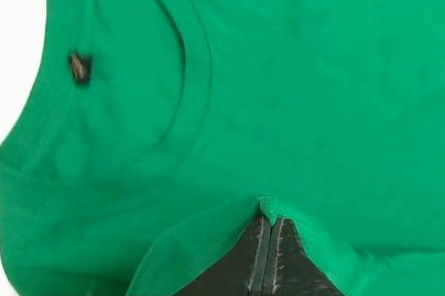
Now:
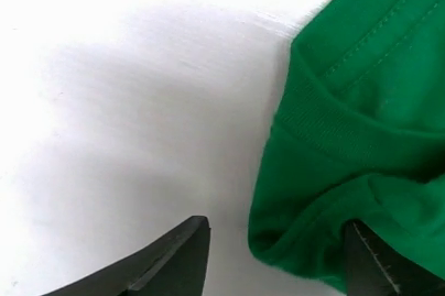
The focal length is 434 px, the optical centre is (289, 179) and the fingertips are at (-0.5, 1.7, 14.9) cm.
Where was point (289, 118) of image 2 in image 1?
[5, 195]
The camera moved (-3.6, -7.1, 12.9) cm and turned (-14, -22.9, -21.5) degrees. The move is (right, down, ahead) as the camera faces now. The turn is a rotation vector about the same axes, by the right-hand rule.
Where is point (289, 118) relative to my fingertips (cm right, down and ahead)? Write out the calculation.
In image 1: (5, 195)
Lens distortion: small
Corrected for the turn = (5, 195) rotated by (14, 22.9, 21.5) degrees = (231, 30)
Parallax in y = 30 - 118 = -88 px
Pixels from centre = 30 - 179 = -149 px
Depth = (focal length × move down - pixels from centre × move ahead) / parallax = (434 × (-7.1) - (-149) × 12.9) / (-88) = (-3081.4 - (-1922.1)) / (-88) = -1159.3 / (-88) = 13.2 cm
Right of the camera = (x - centre x) × depth / focal length = (289 - 289) × 13.2 / 434 = 0.0 cm
Down from the camera = (y - centre y) × depth / focal length = (118 - 179) × 13.2 / 434 = -1.9 cm
Offset = (right, down, depth) - fingertips = (0.0, -1.9, 13.2) - (-0.5, 1.7, 14.9) = (0.5, -3.6, -1.7) cm
Would closing now pinch that exact spot? no
